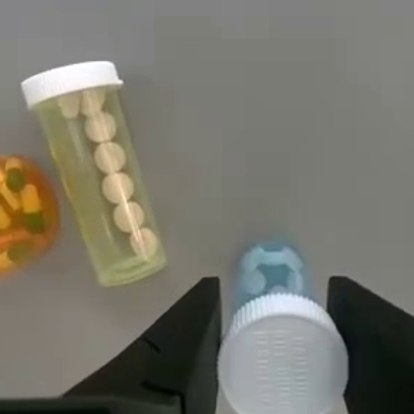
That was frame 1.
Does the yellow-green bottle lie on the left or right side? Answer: Left.
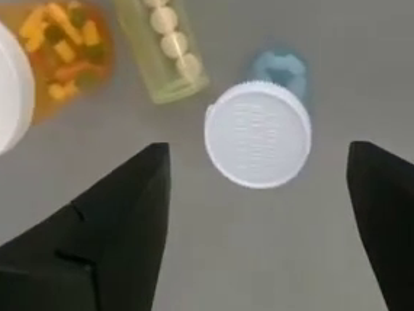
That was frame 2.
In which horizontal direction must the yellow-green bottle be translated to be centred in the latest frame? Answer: Right.
